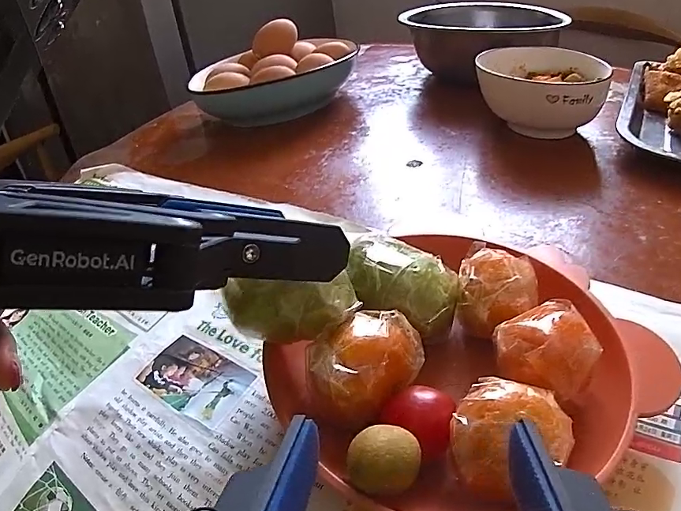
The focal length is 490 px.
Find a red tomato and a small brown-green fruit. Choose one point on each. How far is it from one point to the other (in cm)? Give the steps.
Red tomato: pixel (420, 415), depth ≈ 16.5 cm
Small brown-green fruit: pixel (384, 460), depth ≈ 14.6 cm
Gap across the image ≈ 1.5 cm
Depth gap = 16.5 - 14.6 = 1.9 cm
Total distance = √(gap across the image² + depth gap²) = √(1.5² + 1.9²) = 2.4 cm
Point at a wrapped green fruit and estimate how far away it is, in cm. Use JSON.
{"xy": [406, 276], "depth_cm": 19.7}
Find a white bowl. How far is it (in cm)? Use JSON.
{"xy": [544, 103], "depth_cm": 32.7}
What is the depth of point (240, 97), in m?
0.396
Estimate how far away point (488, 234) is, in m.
0.282
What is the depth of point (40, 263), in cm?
7.3
